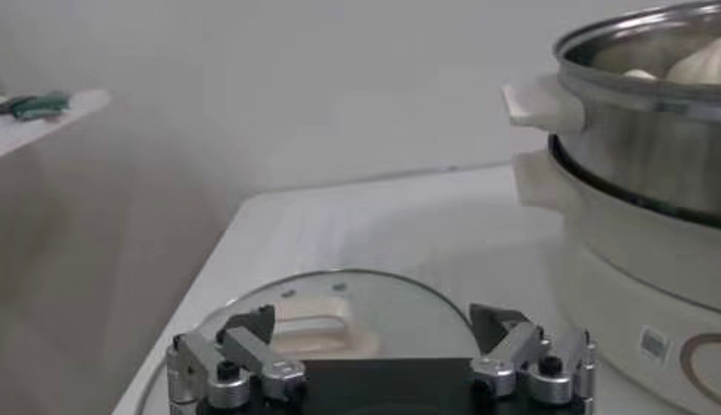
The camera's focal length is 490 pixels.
[request] how far away is the spot at pixel x=197, y=300 from the camera in this shot
Measure in cm. Return JSON.
[reply] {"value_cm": 53.0}
[request] how far away is the spot at pixel x=566, y=195 from the camera in this shot
Measure in cm. Return JSON.
[reply] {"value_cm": 33.6}
[request] how far away is the spot at pixel x=216, y=157 from the camera in this shot
Measure in cm. Return JSON.
[reply] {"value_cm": 74.4}
[request] how far away is the spot at pixel x=222, y=77 from the camera in this shot
Measure in cm. Return JSON.
[reply] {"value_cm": 68.6}
[request] how far away is the spot at pixel x=163, y=364 from the camera in this shot
Measure in cm. Return JSON.
[reply] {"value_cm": 44.4}
